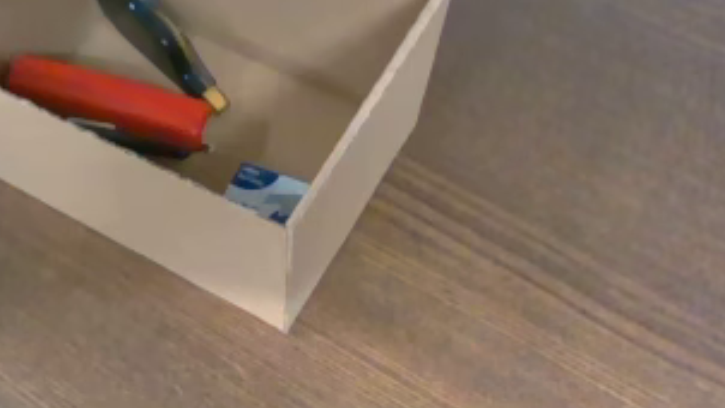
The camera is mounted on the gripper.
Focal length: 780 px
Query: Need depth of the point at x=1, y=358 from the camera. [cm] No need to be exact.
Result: 34 cm
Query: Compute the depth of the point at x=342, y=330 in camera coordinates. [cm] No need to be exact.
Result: 36 cm
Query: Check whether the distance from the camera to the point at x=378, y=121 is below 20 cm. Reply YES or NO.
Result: NO
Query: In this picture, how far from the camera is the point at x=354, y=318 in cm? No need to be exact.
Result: 37 cm
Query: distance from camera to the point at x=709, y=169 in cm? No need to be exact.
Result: 42 cm
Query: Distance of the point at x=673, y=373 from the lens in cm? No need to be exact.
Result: 37 cm
